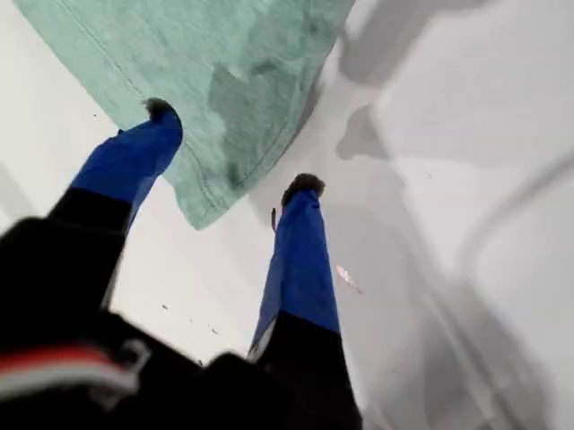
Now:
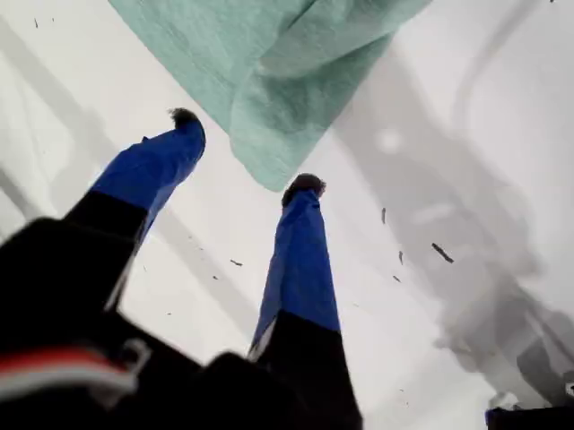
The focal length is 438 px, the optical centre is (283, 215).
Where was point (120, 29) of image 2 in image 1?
out of view
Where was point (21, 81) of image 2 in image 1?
out of view
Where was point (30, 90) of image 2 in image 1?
out of view
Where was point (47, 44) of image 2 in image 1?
out of view
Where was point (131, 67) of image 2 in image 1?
out of view
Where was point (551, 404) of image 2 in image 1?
out of view
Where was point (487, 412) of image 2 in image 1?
out of view
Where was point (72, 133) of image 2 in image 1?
out of view
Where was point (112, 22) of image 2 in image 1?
out of view
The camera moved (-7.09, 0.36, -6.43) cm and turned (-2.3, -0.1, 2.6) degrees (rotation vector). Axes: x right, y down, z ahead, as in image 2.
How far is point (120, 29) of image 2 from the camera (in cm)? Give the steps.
Match in image 1: out of view, so can't triangulate
Depth ≈ 29.7 cm
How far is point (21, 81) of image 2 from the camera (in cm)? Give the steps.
Match in image 1: out of view, so can't triangulate
Depth ≈ 36.1 cm
